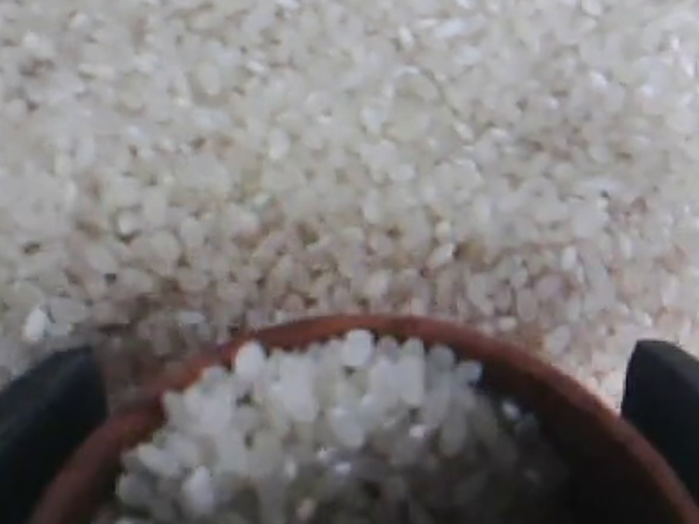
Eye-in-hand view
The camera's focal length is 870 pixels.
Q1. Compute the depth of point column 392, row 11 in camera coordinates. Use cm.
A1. 13.7 centimeters.

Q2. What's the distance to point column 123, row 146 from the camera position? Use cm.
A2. 13.0 centimeters.

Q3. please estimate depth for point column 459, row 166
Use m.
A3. 0.139 meters.

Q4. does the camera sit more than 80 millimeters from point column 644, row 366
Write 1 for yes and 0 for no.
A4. 1

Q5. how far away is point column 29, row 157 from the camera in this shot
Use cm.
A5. 12.7 centimeters.

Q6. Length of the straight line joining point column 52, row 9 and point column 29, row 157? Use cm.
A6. 2.2 centimeters.

